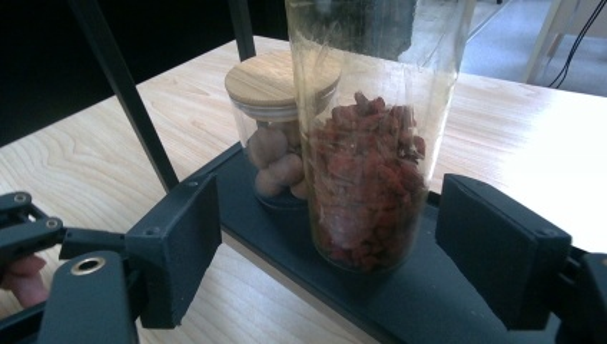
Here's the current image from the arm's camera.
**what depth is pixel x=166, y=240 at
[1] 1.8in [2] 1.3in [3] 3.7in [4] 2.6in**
[4]

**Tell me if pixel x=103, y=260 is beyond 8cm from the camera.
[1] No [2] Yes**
[1]

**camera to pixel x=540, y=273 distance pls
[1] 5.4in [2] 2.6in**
[2]

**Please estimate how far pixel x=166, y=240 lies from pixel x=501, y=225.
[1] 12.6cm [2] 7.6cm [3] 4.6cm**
[2]

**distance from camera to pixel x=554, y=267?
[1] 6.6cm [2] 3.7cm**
[1]

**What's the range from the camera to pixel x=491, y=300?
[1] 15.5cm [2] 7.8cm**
[2]

